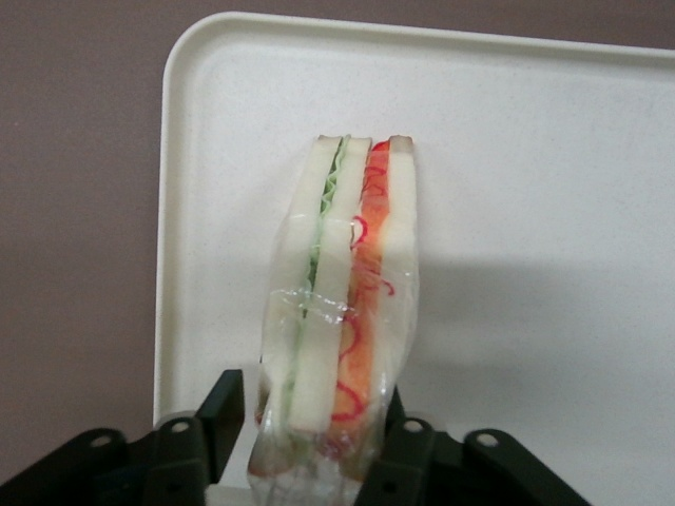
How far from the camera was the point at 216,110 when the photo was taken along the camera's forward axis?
0.203 m

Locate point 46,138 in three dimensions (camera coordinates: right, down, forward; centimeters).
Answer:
(-15.2, -6.2, 21.1)

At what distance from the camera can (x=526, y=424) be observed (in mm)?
222

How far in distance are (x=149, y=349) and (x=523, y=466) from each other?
0.648 ft

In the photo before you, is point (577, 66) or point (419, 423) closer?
point (419, 423)

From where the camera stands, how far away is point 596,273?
0.686ft

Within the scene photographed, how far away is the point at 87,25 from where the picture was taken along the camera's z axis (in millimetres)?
202

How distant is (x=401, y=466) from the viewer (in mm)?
92

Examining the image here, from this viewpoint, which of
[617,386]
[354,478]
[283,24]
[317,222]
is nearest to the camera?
[354,478]

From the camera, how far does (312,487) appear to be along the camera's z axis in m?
0.113

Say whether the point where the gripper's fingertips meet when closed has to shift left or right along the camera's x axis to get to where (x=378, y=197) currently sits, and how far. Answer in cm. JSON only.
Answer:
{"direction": "right", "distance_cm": 2.7}

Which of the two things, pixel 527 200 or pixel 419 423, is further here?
pixel 527 200

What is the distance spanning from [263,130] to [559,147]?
0.482 ft

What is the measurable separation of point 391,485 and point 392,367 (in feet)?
0.150

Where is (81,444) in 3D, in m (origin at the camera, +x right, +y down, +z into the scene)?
(-0.066, 0.048, 0.104)

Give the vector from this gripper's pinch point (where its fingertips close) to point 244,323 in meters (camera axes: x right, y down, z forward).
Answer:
(-0.039, -0.018, 0.055)

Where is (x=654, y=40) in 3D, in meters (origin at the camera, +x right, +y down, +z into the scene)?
(0.148, -0.103, 0.193)

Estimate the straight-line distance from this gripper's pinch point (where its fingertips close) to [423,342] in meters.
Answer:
0.078

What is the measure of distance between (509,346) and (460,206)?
0.260ft

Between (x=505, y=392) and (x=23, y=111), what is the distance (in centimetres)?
29.2

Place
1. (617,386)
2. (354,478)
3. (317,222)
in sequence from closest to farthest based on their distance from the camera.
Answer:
(354,478) → (317,222) → (617,386)

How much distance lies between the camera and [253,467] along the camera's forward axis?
116 millimetres

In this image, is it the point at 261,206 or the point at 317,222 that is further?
the point at 261,206

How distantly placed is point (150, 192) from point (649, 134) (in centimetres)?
25.2

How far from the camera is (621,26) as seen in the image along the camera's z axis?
19.2 centimetres

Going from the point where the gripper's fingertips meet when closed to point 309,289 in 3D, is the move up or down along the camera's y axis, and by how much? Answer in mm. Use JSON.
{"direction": "up", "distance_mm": 42}

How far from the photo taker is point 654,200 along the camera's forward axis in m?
0.203
